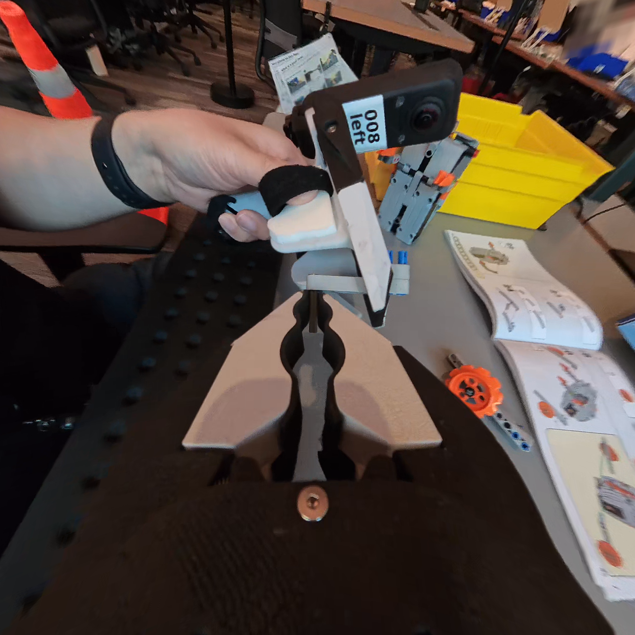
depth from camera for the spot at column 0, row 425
About 0.166 m.
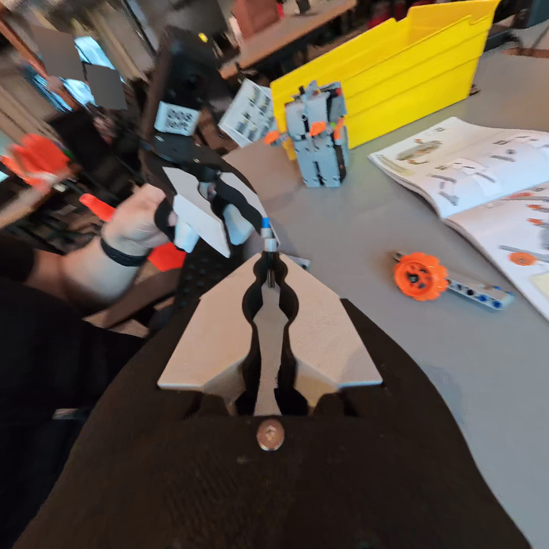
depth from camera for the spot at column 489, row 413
About 0.139 m.
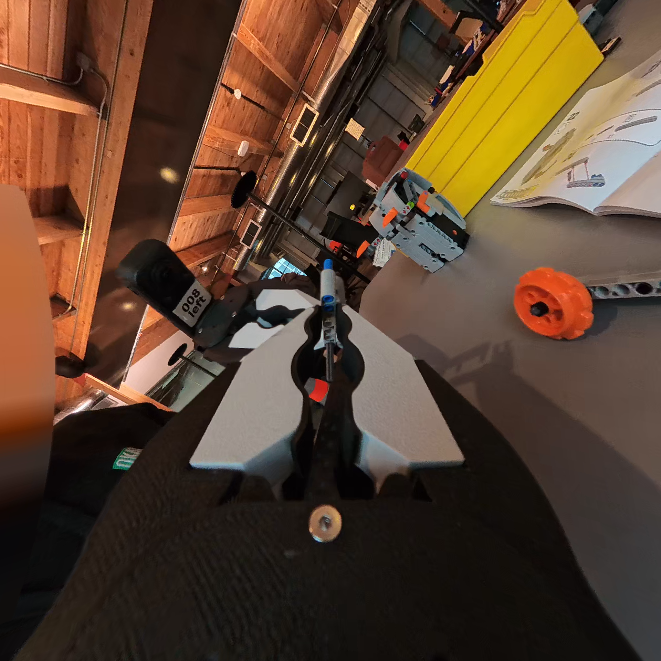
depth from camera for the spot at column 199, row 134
About 2.620 m.
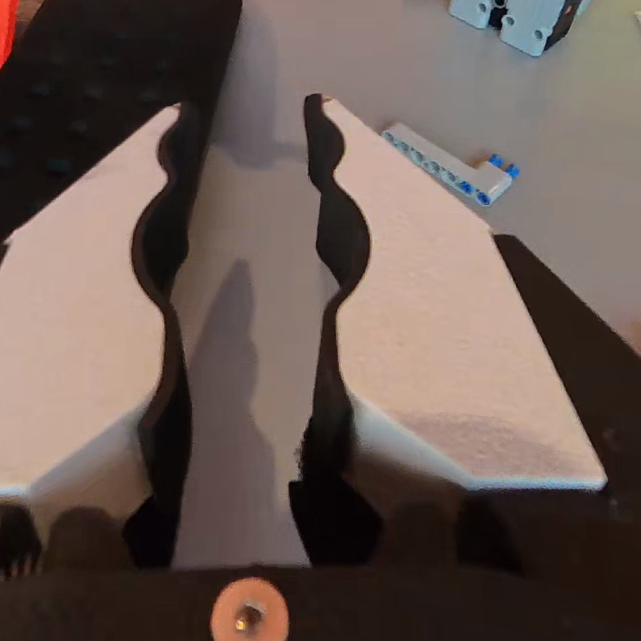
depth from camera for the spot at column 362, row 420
About 0.075 m.
